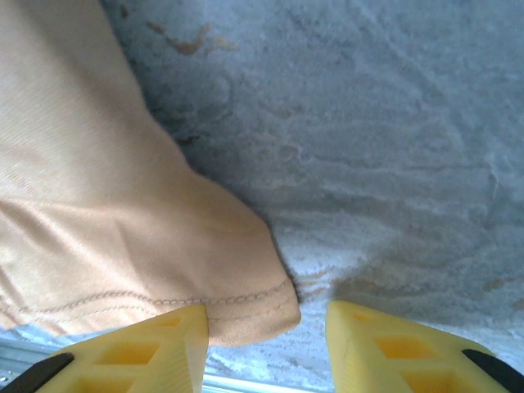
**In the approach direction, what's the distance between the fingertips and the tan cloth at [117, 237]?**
Approx. 0.6 centimetres

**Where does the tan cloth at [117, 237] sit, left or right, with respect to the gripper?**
Left

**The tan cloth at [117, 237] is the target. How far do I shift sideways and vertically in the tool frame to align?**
Left by 4.1 centimetres, then up by 2.4 centimetres

